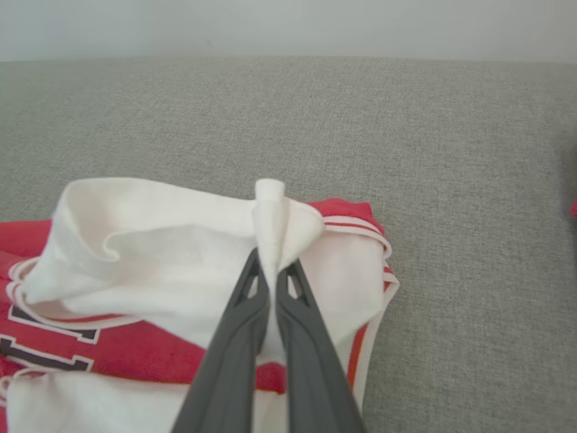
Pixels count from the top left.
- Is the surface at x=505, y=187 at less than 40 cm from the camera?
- Yes.
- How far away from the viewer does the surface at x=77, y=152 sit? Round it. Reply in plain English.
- 25 cm from the camera.
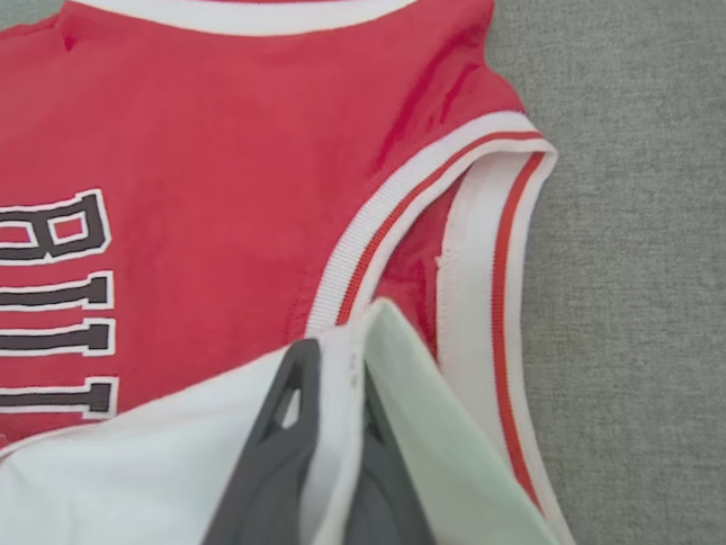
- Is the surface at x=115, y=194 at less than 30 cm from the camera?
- Yes.
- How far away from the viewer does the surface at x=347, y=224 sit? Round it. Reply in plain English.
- 15 cm from the camera.
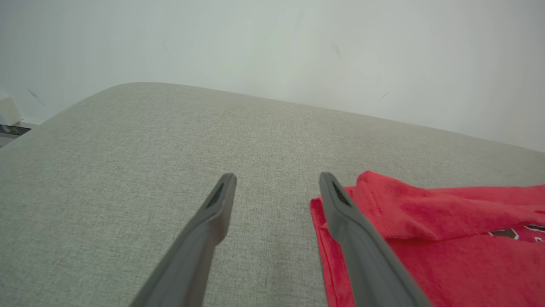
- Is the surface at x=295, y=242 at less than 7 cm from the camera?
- No.
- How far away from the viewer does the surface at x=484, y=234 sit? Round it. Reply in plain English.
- 18 cm from the camera.
